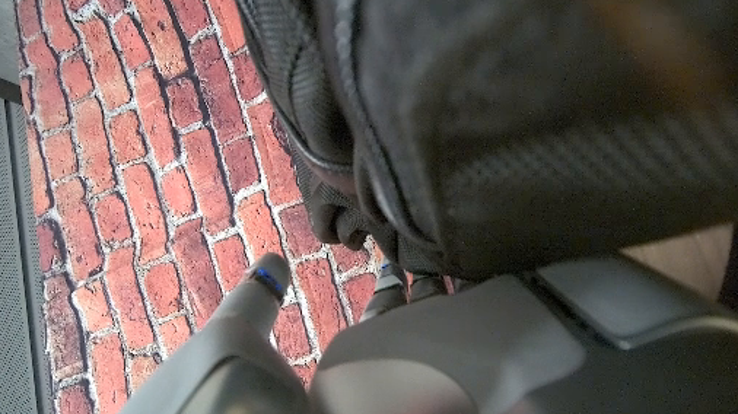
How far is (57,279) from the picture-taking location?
24.28 inches

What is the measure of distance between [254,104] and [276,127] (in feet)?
0.196

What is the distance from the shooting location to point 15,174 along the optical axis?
126.1 centimetres

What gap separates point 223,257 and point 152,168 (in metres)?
0.215

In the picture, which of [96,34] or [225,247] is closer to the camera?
[225,247]

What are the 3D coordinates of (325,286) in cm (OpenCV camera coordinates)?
(-7.3, 12.5, 55.0)

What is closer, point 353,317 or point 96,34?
point 353,317

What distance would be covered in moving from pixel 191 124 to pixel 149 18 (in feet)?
0.689

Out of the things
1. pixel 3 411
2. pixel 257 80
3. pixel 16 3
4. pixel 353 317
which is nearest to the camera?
pixel 353 317

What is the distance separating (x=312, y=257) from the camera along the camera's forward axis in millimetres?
558

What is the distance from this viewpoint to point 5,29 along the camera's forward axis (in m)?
1.130

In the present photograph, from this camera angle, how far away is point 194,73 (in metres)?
0.625

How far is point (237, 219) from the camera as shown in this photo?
1.922ft

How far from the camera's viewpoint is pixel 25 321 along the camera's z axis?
115.7cm

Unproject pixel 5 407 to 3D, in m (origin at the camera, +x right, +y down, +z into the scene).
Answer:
(-1.158, 0.588, 1.042)

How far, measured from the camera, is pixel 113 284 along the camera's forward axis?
60.3 centimetres

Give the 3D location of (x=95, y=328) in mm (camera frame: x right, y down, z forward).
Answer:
(-500, 205, 598)

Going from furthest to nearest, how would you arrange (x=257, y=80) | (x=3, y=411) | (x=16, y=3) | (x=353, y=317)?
(x=3, y=411)
(x=16, y=3)
(x=257, y=80)
(x=353, y=317)

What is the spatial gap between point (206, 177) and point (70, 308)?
33.8cm

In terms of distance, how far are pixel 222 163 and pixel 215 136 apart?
0.168 feet

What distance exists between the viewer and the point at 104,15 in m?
0.656

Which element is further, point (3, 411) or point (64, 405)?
point (3, 411)

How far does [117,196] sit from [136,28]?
299mm
